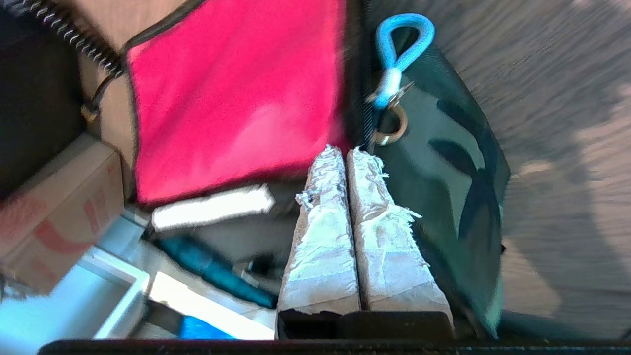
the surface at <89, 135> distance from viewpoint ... 56.2cm.
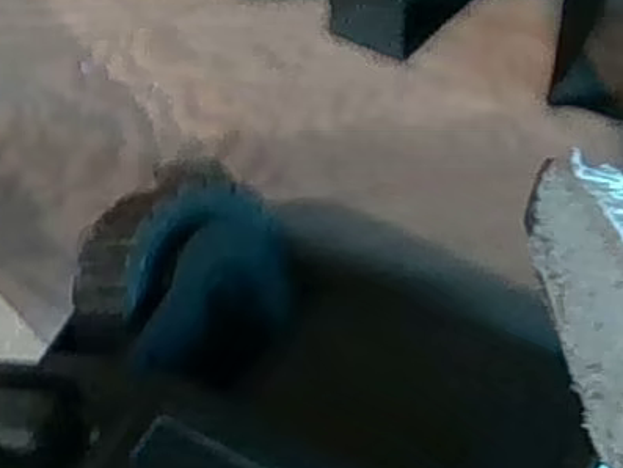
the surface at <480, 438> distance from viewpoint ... 53.5cm.
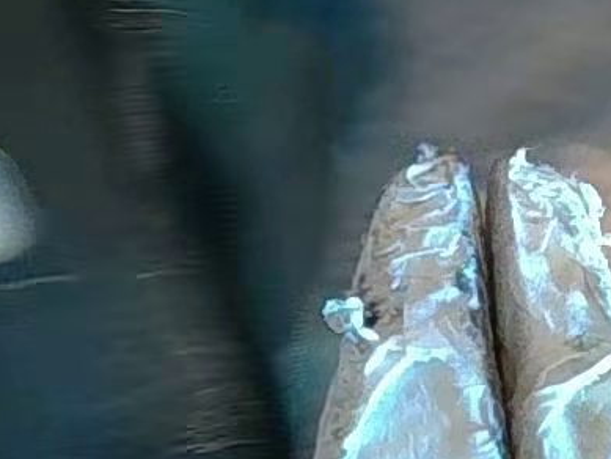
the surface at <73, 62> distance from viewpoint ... 16.9cm.
